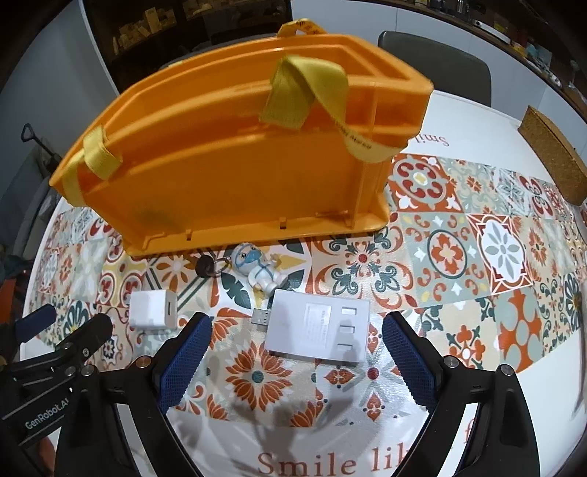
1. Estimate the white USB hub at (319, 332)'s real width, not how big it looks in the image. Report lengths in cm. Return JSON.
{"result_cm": 4.7}
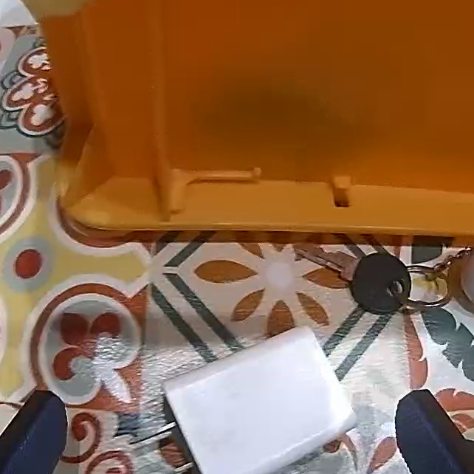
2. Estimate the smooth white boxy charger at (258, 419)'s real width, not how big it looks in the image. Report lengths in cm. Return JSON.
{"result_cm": 4.7}
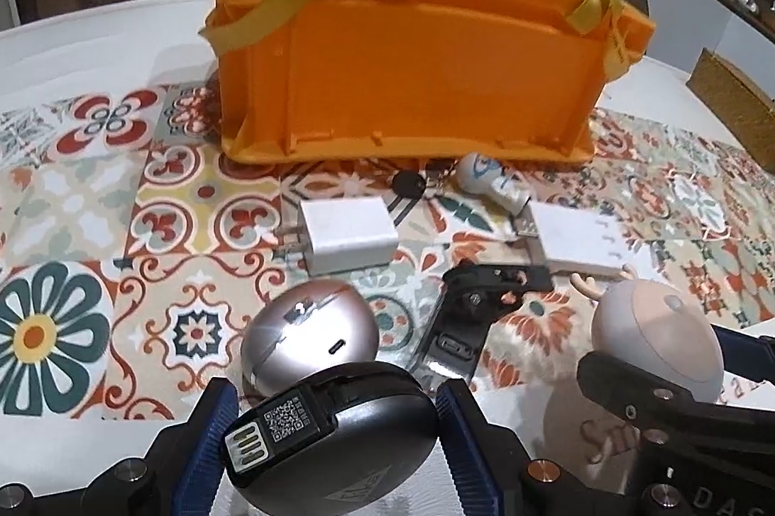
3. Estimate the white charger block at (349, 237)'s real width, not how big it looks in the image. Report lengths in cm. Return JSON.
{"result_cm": 4.7}
